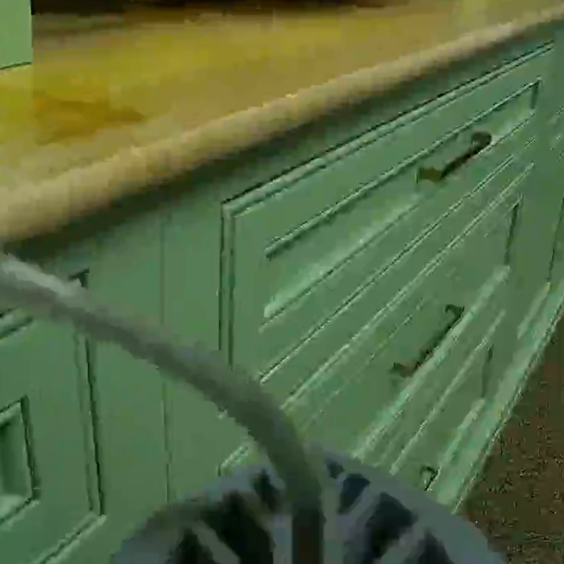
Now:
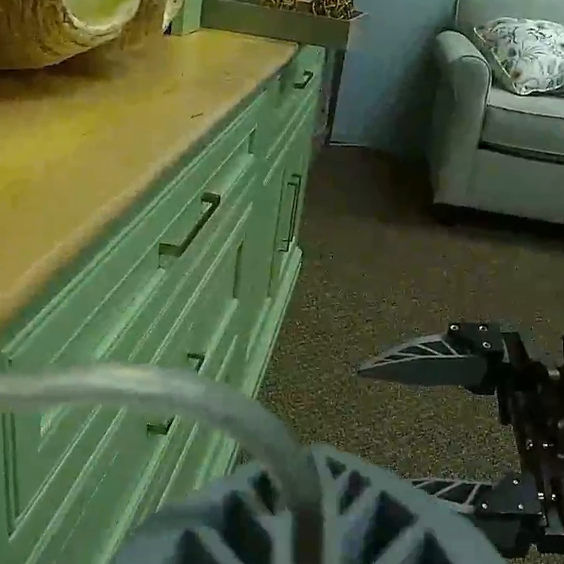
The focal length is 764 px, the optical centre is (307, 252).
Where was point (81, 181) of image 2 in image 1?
[326, 62]
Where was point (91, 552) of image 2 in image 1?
hidden
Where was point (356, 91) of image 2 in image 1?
out of view
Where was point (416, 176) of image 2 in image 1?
out of view
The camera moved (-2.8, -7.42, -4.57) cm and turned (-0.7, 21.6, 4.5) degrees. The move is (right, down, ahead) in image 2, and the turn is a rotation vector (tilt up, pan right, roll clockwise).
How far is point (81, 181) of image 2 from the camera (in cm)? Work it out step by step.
Same point in image 1: (326, 62)
Lens distortion: small
Corrected for the turn = (326, 62) rotated by (0.7, -21.6, -4.5) degrees = (9, 49)
Disparity in y = 49 - 181 = -132 px
Pixels from centre = 49 - 252 = -203 px
Depth = (focal length * move down - pixels from centre * move ahead) / disparity = (764 * (-7.42) - (-203) * (-4.57)) / (-132) = (-5668.88 - 927.71) / (-132) = -6596.59 / (-132) = 50.0 cm
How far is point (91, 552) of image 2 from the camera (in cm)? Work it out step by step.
Same point in image 1: hidden, so can't triangulate
Estimated depth ~ 65.4 cm
